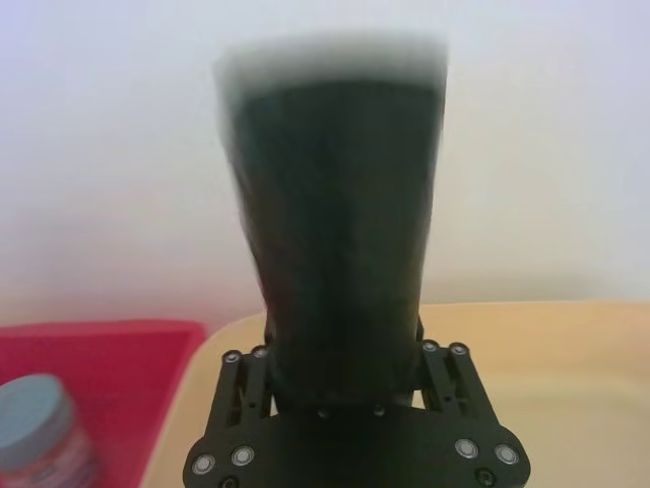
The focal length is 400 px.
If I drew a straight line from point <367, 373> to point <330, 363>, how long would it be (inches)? about 0.4 inches
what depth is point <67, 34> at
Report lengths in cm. about 22.1 centimeters
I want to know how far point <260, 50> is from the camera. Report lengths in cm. about 22.2 centimeters
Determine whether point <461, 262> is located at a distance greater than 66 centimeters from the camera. no
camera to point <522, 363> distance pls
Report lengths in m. about 0.295 meters
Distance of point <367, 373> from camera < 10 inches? yes
